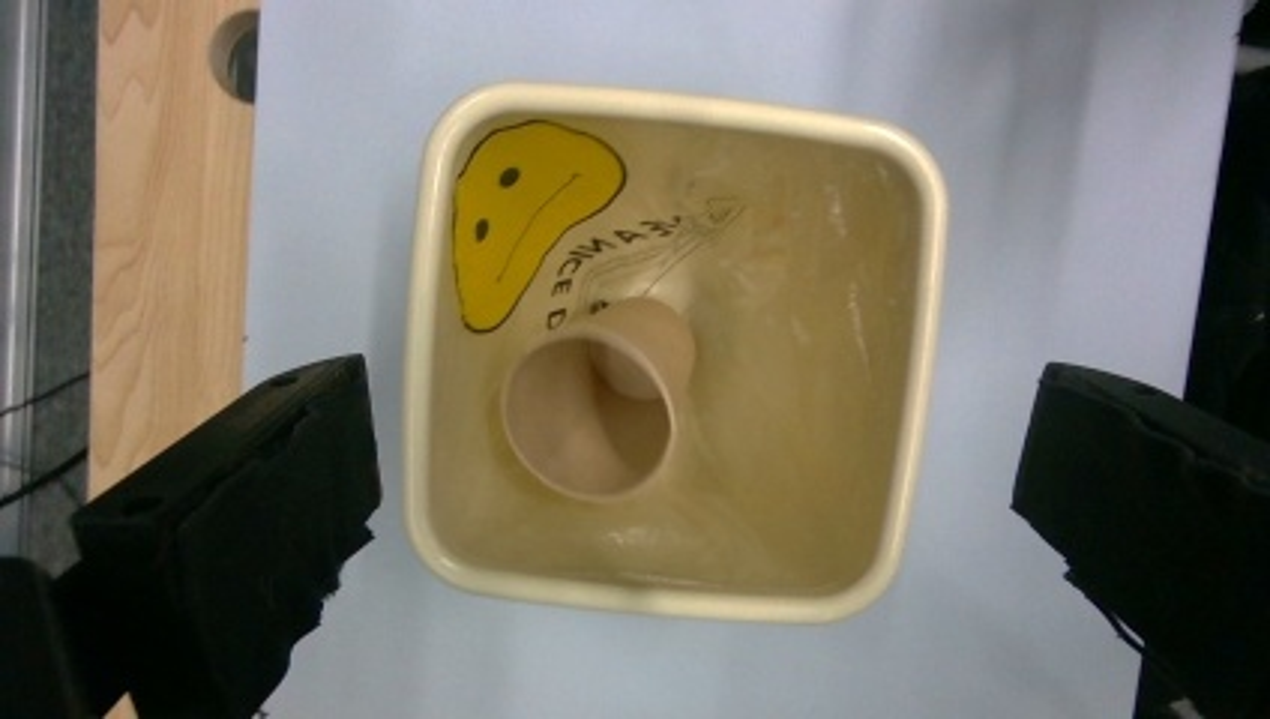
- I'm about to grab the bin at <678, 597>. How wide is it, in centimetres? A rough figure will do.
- 16 cm.
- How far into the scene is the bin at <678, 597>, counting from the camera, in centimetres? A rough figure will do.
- 20 cm.
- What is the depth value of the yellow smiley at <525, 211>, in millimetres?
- 238 mm.
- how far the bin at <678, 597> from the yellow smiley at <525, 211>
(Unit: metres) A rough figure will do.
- 0.14 m.
